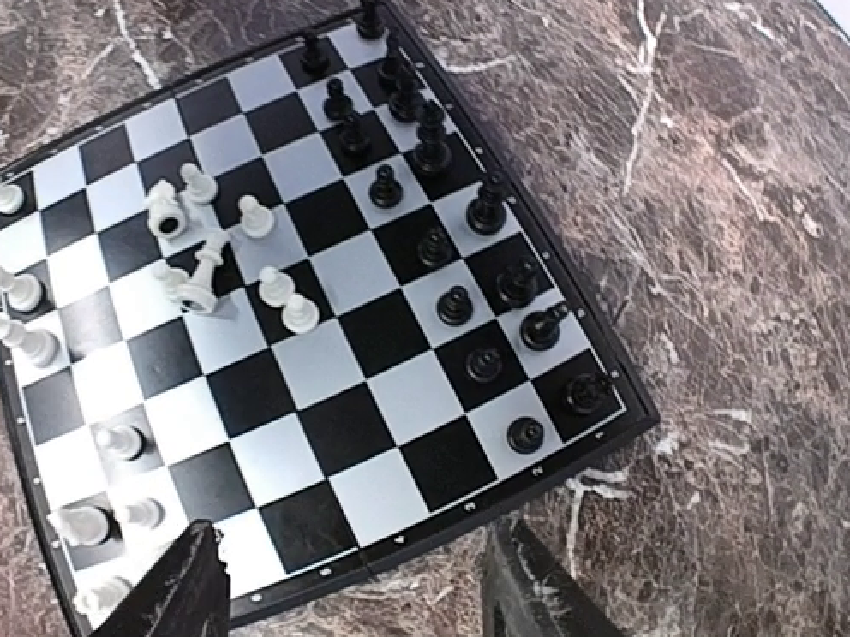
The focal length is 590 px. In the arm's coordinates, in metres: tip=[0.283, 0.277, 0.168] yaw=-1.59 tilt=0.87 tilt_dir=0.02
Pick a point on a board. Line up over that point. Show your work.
Board: pixel (340, 447)
Going straight down, the gripper lands at: (377, 523)
Gap right in the picture ≈ -0.015 m
Gap up in the picture ≈ 0.033 m
Picture right, in the arm's axes = (cos(yaw), sin(yaw)) = (cos(-1.59), sin(-1.59)) = (-0.019, -1.000)
Picture up, in the arm's axes = (-sin(yaw), cos(yaw)) = (1.000, -0.019)
Move = gap right × picture right + gap up × picture up = -0.015 × (-0.019, -1.000) + 0.033 × (1.000, -0.019) = (0.033, 0.014) m
Goal = tip + move = (0.283, 0.277) + (0.033, 0.014) = (0.316, 0.291) m
Length of the move = √(0.033² + 0.014²) = 0.036 m
Lined up before moving (within 0.02 m)? 0.036 ≥ 0.02, so no
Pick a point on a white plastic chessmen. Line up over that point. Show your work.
White plastic chessmen: pixel (23, 291)
Going straight down, the gripper lands at: (377, 523)
Gap right in the picture ≈ -0.176 m
Gap up in the picture ≈ 0.102 m
Picture right, in the arm's axes = (cos(yaw), sin(yaw)) = (cos(-1.59), sin(-1.59)) = (-0.019, -1.000)
Picture up, in the arm's axes = (-sin(yaw), cos(yaw)) = (1.000, -0.019)
Move = gap right × picture right + gap up × picture up = -0.176 × (-0.019, -1.000) + 0.102 × (1.000, -0.019) = (0.105, 0.174) m
Goal = tip + move = (0.283, 0.277) + (0.105, 0.174) = (0.388, 0.451) m
Length of the move = √(0.105² + 0.174²) = 0.203 m
Lined up before moving (within 0.02 m)? 0.203 ≥ 0.02, so no
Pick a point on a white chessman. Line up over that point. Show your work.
White chessman: pixel (9, 197)
Going straight down, the gripper lands at: (377, 523)
Gap right in the picture ≈ -0.202 m
Gap up in the picture ≈ 0.159 m
Picture right, in the arm's axes = (cos(yaw), sin(yaw)) = (cos(-1.59), sin(-1.59)) = (-0.019, -1.000)
Picture up, in the arm's axes = (-sin(yaw), cos(yaw)) = (1.000, -0.019)
Move = gap right × picture right + gap up × picture up = -0.202 × (-0.019, -1.000) + 0.159 × (1.000, -0.019) = (0.163, 0.199) m
Goal = tip + move = (0.283, 0.277) + (0.163, 0.199) = (0.446, 0.476) m
Length of the move = √(0.163² + 0.199²) = 0.257 m
Lined up before moving (within 0.02 m)? 0.257 ≥ 0.02, so no
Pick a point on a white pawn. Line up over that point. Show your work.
White pawn: pixel (259, 220)
Going straight down, the gripper lands at: (377, 523)
Gap right in the picture ≈ -0.052 m
Gap up in the picture ≈ 0.135 m
Picture right, in the arm's axes = (cos(yaw), sin(yaw)) = (cos(-1.59), sin(-1.59)) = (-0.019, -1.000)
Picture up, in the arm's axes = (-sin(yaw), cos(yaw)) = (1.000, -0.019)
Move = gap right × picture right + gap up × picture up = -0.052 × (-0.019, -1.000) + 0.135 × (1.000, -0.019) = (0.136, 0.049) m
Goal = tip + move = (0.283, 0.277) + (0.136, 0.049) = (0.419, 0.326) m
Length of the move = √(0.136² + 0.049²) = 0.145 m
Lined up before moving (within 0.02 m)? 0.145 ≥ 0.02, so no
